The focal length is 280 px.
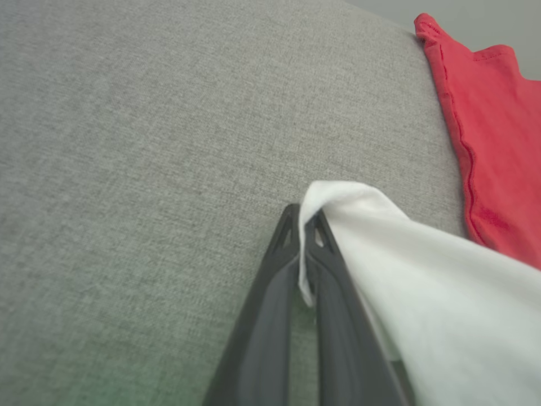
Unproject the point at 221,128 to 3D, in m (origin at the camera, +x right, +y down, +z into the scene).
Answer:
(-0.023, -0.036, 0.132)

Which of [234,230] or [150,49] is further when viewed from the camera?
[150,49]

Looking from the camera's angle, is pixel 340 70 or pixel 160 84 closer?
pixel 160 84

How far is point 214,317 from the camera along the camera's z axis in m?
0.094

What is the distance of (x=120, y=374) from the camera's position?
0.083 m

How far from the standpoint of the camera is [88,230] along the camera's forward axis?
10.0cm

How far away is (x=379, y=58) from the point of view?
0.651ft

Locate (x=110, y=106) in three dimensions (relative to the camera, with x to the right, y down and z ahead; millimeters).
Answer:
(-72, -44, 127)

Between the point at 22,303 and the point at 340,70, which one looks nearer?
the point at 22,303

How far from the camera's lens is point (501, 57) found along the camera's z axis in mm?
240

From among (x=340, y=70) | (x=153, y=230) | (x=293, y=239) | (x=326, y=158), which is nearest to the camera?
(x=293, y=239)

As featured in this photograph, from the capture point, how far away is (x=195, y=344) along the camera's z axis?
89 millimetres

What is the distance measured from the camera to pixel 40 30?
0.486 ft

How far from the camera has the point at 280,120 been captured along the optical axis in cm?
14.1

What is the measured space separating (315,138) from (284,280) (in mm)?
88

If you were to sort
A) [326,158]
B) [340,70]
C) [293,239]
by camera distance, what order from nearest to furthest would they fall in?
1. [293,239]
2. [326,158]
3. [340,70]

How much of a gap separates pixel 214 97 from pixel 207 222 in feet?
0.230

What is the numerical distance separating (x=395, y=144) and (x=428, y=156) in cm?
2.0

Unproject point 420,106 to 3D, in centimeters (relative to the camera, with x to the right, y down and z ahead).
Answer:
(10.0, -6.5, 17.4)

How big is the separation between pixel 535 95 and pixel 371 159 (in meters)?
0.228

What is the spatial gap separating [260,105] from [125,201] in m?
0.080

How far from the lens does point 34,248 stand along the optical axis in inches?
3.71

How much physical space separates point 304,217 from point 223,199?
38 mm
